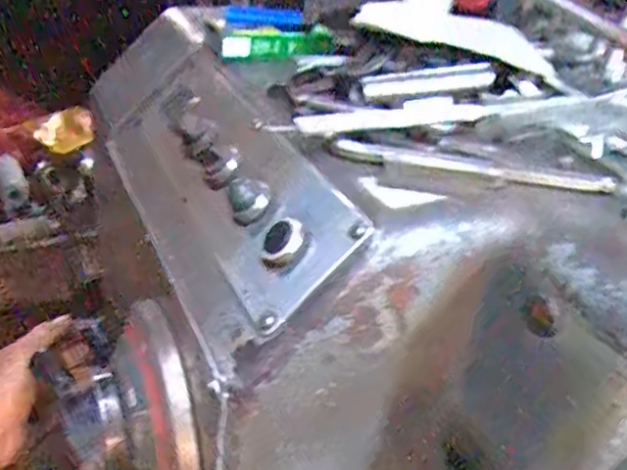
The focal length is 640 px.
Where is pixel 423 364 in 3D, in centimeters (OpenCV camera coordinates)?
(6.8, 8.0, 39.1)

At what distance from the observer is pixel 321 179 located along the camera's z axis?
37.2 cm

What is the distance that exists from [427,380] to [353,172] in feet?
0.46

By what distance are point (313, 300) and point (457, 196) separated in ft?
0.35

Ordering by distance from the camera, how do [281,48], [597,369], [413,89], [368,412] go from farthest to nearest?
[281,48] > [413,89] > [368,412] > [597,369]

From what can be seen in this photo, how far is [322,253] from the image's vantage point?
0.34m

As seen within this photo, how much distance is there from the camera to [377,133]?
39.8 cm

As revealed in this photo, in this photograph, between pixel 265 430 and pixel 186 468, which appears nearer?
pixel 265 430

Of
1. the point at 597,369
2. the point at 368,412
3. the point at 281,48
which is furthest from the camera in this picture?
the point at 281,48

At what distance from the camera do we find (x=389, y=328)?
362 millimetres

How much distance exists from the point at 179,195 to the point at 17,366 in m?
0.20

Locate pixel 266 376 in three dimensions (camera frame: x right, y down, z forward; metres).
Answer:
(-0.025, 0.075, 0.338)

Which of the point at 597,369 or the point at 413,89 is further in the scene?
the point at 413,89

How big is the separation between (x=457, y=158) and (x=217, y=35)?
240mm

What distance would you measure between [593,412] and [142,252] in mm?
372

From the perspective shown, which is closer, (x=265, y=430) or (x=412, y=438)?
(x=265, y=430)

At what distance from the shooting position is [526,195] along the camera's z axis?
1.244 ft

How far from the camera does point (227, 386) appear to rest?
33.8 cm

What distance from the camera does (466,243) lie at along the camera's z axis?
35.4 cm

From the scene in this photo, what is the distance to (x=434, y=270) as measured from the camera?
1.158 ft

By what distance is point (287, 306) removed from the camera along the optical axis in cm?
33.8

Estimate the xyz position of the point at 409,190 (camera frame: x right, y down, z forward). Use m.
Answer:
(0.055, -0.026, 0.366)

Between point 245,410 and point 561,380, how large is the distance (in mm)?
171
